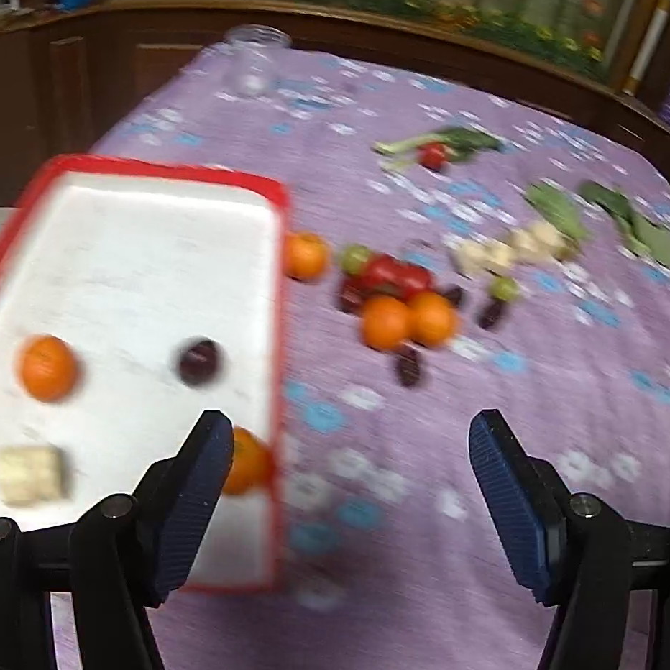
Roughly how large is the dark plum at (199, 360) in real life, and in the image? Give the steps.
Physical size ≈ 2.7 cm
Opposite edges: (199, 338), (199, 387)
Size in the image = 387 − 338 = 49 px
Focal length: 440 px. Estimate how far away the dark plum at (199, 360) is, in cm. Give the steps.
Distance = focal length × physical size ÷ size in the image = 440 × 2.7 ÷ 49 = 24.2 cm
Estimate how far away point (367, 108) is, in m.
0.565
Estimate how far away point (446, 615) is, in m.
0.178
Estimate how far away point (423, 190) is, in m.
0.438
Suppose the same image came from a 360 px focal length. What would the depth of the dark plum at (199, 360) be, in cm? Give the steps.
Distance = focal length × physical size ÷ size in the image = 360 × 2.7 ÷ 49 = 19.8 cm
